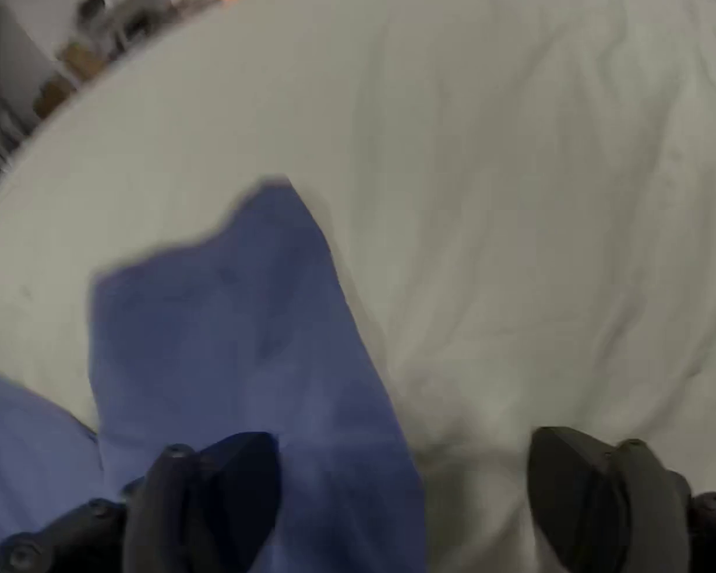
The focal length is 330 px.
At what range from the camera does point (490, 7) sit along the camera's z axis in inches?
5.90

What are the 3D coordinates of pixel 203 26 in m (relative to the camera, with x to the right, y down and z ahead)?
(-0.179, -0.275, 0.262)

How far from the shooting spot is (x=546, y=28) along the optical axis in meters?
0.135

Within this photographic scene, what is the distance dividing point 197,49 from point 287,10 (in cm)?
9.3

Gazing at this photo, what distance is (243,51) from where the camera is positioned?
0.208 metres

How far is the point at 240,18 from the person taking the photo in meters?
0.236

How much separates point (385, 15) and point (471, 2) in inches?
2.28

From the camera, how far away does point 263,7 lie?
230 millimetres

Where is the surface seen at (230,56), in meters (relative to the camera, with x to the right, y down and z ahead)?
(-0.108, -0.180, 0.212)

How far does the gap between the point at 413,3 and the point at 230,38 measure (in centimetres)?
16.0

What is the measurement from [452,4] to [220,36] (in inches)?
8.13

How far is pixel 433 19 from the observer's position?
6.25 inches

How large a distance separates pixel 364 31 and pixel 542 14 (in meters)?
0.115

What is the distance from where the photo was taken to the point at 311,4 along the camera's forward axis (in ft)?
0.669

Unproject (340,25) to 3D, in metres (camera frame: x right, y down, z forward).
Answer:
(-0.019, -0.177, 0.181)

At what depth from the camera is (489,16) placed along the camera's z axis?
14.8cm

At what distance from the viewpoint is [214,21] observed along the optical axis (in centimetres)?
25.6
